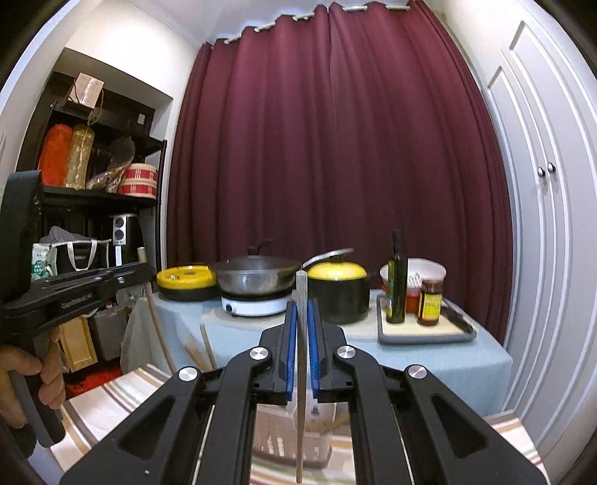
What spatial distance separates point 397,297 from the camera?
1.934 ft

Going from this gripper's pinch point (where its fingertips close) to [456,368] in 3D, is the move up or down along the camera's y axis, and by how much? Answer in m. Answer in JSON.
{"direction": "down", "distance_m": 0.236}

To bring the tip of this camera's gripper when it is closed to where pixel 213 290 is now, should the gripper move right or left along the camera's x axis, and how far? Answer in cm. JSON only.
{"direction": "left", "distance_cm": 34.1}

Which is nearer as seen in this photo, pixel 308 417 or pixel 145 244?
pixel 308 417

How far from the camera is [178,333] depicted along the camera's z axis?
2.130 ft

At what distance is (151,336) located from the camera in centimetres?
67.9

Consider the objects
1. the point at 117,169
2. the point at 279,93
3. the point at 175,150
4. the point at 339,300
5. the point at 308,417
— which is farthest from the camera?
the point at 175,150

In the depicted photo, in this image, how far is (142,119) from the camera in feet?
3.544

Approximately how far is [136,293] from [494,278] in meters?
1.602

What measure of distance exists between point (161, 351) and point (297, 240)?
2.503 ft

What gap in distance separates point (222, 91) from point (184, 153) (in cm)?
48.1

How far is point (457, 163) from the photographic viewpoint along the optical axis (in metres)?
0.786

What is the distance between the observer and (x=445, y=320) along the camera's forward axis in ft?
1.852

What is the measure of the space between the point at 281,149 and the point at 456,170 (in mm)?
837

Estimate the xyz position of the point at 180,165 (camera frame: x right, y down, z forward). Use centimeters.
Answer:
(-70.9, -50.6, 113.6)

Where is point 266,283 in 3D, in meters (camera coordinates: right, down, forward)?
(-0.108, 0.096, 0.691)

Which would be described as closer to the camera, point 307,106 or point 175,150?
point 307,106

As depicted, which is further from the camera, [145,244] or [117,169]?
[145,244]

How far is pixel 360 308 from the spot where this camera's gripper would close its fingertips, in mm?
579

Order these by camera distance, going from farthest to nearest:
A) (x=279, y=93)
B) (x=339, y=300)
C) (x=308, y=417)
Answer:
1. (x=279, y=93)
2. (x=339, y=300)
3. (x=308, y=417)

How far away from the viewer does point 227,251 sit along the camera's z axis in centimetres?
115.6

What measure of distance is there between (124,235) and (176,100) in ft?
3.154

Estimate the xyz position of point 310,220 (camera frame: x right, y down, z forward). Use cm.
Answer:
(4.1, -14.6, 106.6)

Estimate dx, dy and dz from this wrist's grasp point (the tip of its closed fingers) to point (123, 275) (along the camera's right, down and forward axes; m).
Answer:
(-0.150, -0.017, 0.019)

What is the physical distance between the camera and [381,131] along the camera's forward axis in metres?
0.894

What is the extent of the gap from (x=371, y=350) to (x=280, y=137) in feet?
3.334

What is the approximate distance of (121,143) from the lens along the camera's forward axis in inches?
31.03
